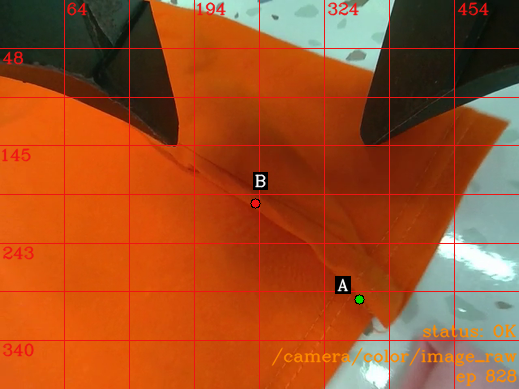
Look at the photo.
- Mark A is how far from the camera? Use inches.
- Roughly 5.2 in.
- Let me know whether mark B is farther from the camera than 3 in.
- Yes.
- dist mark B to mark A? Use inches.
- Roughly 2.5 in.
